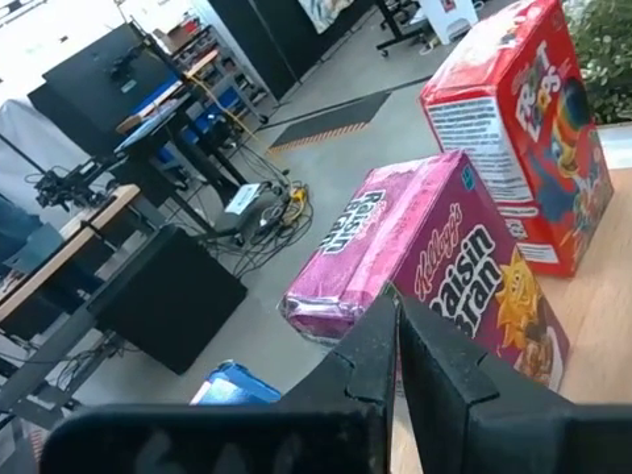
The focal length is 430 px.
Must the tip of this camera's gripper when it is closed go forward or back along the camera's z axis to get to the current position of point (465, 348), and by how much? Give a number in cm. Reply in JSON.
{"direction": "back", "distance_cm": 3.5}

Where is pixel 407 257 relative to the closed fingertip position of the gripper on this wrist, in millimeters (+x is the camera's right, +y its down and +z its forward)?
(4, -14, 7)

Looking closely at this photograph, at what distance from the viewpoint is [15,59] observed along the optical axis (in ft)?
12.363

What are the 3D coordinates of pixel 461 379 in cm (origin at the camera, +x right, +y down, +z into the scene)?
(2.2, 2.2, 6.3)

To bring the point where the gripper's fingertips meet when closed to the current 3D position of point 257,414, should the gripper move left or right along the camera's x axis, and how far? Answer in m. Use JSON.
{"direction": "left", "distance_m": 0.026}

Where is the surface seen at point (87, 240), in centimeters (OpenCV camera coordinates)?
(-113.0, 1.7, 223.2)

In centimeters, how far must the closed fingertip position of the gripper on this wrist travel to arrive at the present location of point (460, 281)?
3.4

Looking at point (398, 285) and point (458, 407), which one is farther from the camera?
point (398, 285)

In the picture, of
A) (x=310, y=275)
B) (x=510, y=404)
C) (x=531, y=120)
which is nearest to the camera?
(x=510, y=404)

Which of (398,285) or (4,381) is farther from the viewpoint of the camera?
(4,381)

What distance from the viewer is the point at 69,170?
2.686 meters

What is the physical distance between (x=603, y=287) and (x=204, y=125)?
3567mm

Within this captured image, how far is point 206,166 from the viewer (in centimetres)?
340.1

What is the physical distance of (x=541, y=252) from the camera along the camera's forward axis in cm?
20.8

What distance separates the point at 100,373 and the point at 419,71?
307.2cm

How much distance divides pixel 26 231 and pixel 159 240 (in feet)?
2.641

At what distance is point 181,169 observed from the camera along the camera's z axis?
4088mm

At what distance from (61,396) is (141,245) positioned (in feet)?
3.141

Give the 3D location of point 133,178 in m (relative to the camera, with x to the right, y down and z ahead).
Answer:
(-1.253, -0.405, 3.083)

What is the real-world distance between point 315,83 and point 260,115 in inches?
29.44

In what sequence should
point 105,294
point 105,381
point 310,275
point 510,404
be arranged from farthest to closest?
point 105,381 → point 105,294 → point 310,275 → point 510,404

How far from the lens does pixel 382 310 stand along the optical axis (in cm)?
9.5

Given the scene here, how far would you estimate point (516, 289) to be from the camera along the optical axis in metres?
0.152

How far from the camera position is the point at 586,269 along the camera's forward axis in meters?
0.211

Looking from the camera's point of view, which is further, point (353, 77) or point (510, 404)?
point (353, 77)

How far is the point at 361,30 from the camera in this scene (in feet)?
17.034

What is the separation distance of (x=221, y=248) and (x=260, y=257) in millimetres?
488
